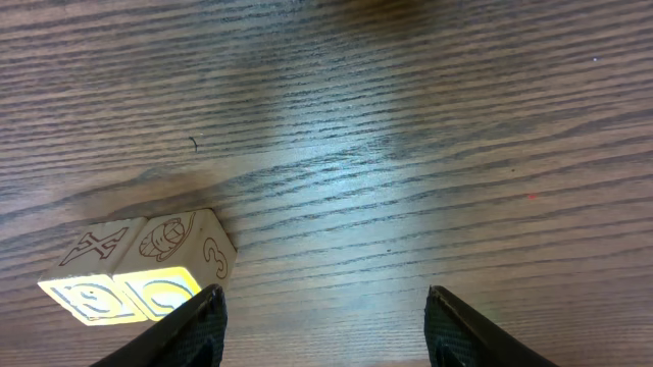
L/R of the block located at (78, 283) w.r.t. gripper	left
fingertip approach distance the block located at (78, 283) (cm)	2.1
